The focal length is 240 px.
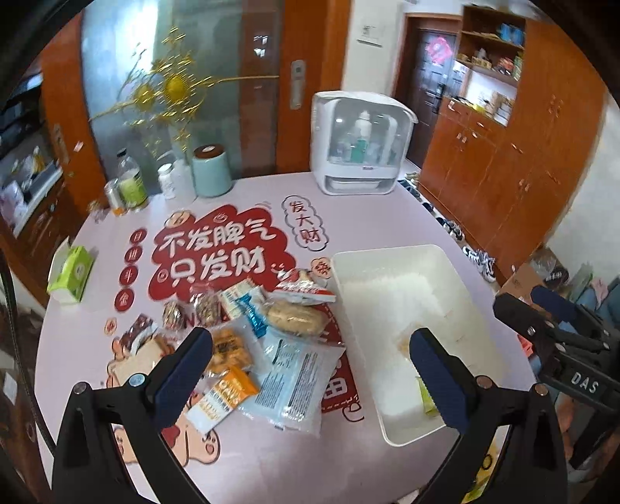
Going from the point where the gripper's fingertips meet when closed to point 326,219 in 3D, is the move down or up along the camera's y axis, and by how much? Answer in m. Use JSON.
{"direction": "up", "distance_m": 0.144}

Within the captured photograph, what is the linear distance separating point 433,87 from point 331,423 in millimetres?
3147

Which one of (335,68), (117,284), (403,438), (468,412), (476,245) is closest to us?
(468,412)

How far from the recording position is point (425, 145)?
2.398 metres

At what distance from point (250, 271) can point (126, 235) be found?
38.9cm

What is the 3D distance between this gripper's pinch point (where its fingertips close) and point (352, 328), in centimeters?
19.6

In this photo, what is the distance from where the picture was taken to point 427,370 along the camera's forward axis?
0.085 metres

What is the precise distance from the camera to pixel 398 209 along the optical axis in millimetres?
650

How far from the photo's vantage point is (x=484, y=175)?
1389 mm

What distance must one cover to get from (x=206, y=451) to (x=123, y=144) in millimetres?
796

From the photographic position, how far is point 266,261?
0.483 m

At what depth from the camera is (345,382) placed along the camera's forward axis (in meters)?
0.335

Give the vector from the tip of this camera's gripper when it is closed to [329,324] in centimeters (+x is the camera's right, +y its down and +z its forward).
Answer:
(3.6, 7.1, 27.1)

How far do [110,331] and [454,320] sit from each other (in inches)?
26.52

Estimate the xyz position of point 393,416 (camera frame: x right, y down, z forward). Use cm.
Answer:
(13.0, 23.5, 29.2)

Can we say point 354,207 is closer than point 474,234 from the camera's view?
Yes

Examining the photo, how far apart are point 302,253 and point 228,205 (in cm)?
25.9

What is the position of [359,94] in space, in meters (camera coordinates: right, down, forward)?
(0.129, -0.422, 0.479)

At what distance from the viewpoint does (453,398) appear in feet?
0.206

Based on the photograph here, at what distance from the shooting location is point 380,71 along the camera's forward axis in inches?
21.07

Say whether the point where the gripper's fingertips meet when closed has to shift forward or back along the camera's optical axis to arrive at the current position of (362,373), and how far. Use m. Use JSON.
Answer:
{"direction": "forward", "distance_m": 0.150}

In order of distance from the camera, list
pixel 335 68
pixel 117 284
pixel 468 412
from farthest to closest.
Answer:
pixel 335 68 → pixel 117 284 → pixel 468 412

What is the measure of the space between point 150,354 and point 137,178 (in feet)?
1.607

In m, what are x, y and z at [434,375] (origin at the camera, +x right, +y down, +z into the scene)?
(0.051, 0.046, 0.079)

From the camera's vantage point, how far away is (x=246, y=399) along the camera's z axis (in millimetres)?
284

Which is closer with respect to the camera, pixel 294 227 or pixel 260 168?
pixel 294 227

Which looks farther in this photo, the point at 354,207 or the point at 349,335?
the point at 354,207
